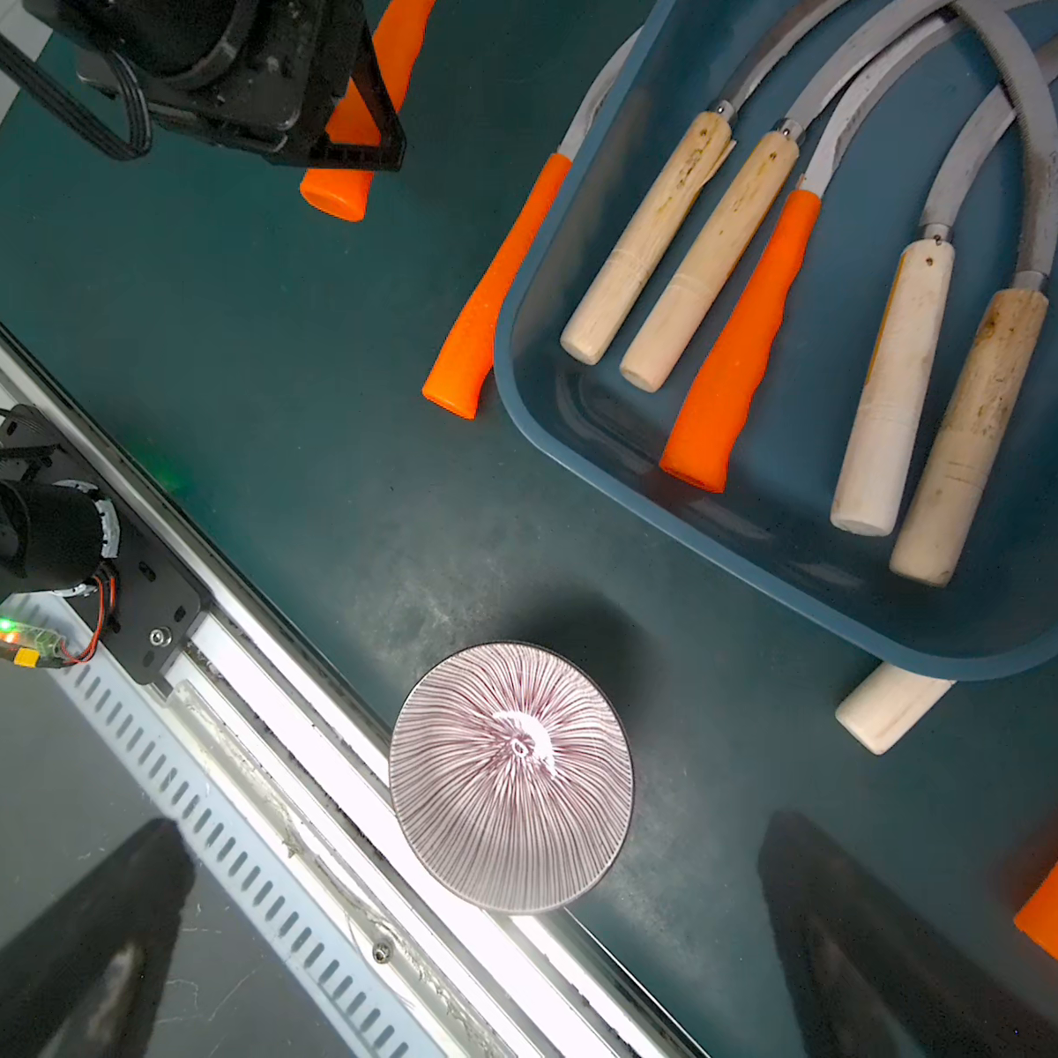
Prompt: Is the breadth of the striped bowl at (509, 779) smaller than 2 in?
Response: No.

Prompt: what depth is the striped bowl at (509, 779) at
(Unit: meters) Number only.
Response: 0.307

